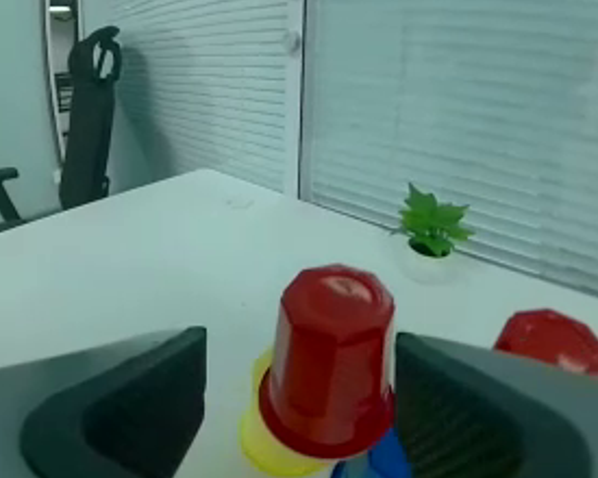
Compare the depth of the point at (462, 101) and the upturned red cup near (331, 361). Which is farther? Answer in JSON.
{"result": "point at (462, 101)"}
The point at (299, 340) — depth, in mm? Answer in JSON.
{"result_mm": 125}
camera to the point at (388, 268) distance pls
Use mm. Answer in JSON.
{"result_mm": 412}
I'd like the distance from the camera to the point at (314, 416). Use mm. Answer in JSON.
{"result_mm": 140}
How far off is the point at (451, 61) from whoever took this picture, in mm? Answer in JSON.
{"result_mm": 365}
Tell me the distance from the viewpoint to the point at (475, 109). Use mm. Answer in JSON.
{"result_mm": 374}
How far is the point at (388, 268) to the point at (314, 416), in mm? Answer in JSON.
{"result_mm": 295}
